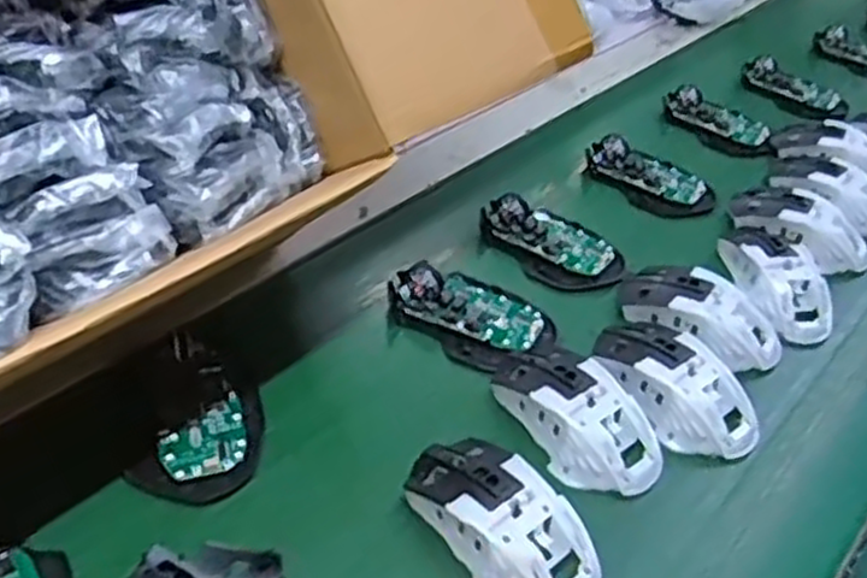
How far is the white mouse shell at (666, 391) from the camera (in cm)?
55.6
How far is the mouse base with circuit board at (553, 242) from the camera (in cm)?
66.4
